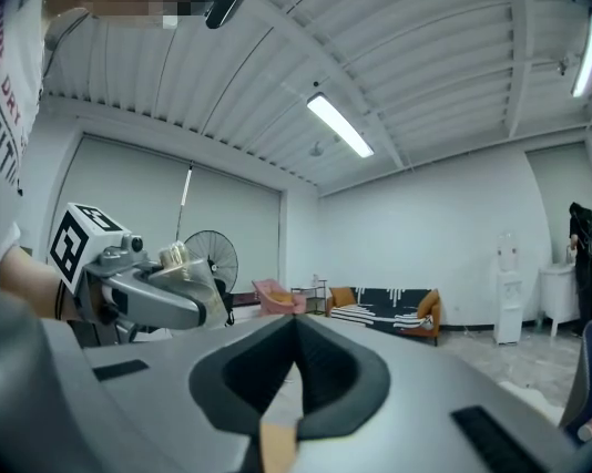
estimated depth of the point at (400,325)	1.79 m
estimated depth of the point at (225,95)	1.47 m
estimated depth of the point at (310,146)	2.42 m
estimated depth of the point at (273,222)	3.16 m
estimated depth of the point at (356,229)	3.18 m
